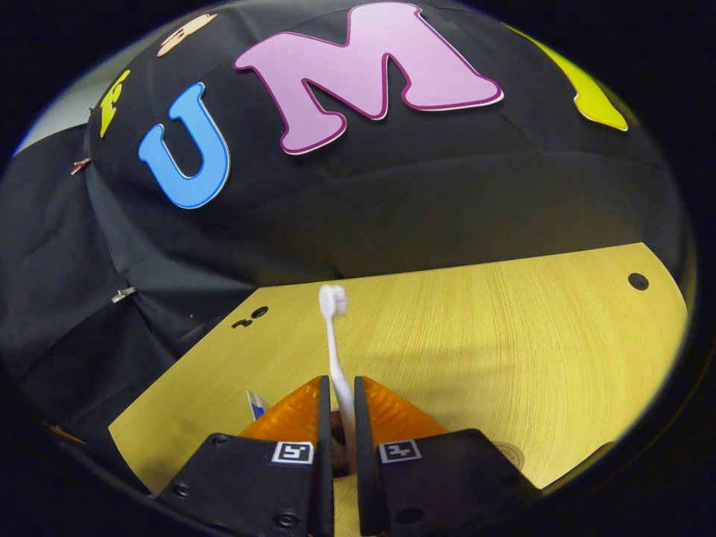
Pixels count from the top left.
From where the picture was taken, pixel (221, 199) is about 456 millimetres away.
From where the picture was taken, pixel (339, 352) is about 361 millimetres away.
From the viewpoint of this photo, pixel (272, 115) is 312 millimetres away.
